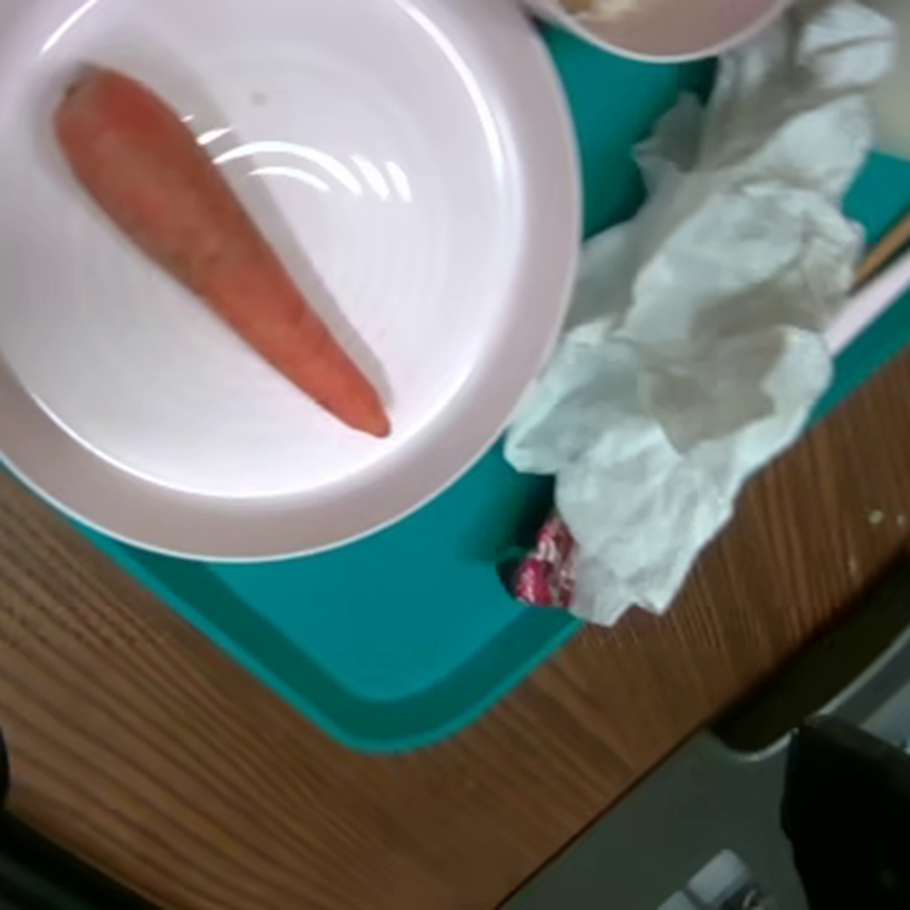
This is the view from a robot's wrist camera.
The lateral shift required before the jaws line up with the teal serving tray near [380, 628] is 0.6 centimetres to the left.
Taken left-right from the claw, the plate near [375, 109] is located 0.6 centimetres to the left.
The in-plane displacement between the gripper axis and the carrot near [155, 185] amounts to 5.7 centimetres to the left and 4.5 centimetres up.
The plate sits 23.4 centimetres from the camera.
To be level with the teal serving tray, the gripper must still advance 19.0 centimetres.
The axial distance from the jaws to the carrot is 13.2 centimetres.
To line the gripper up with the plate in its own frame, it must move 5.8 centimetres up.
